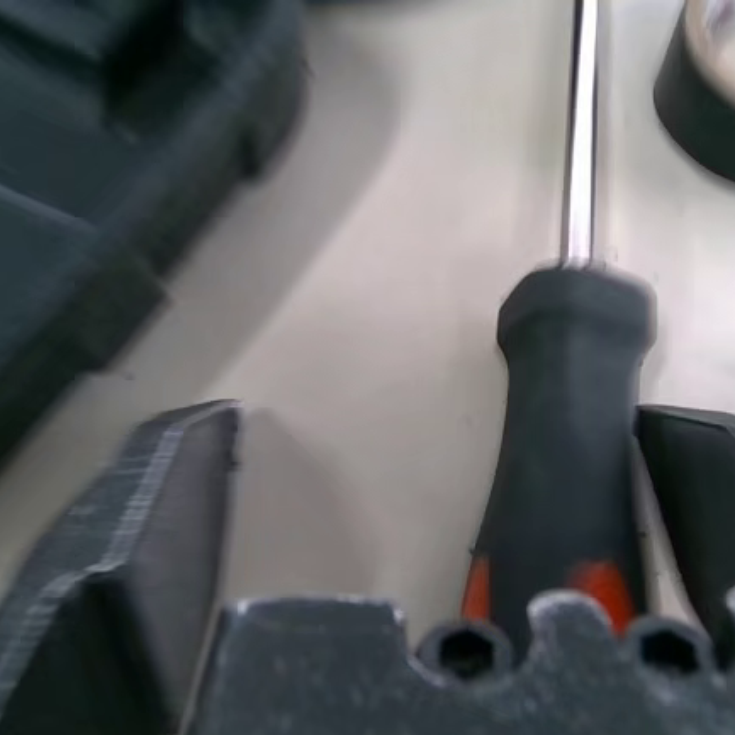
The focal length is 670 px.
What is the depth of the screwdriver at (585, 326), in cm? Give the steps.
Real size ≈ 2.3 cm
Endpoints: (498, 324), (652, 329)
Apparent size = √((652 - 498)² + (329 - 324)²) = 154 px
Distance = focal length · real size / apparent size = 670 · 2.3 / 154 = 10.0 cm
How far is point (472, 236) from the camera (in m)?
0.122
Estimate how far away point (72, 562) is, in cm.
6.0
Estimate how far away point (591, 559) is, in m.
0.080
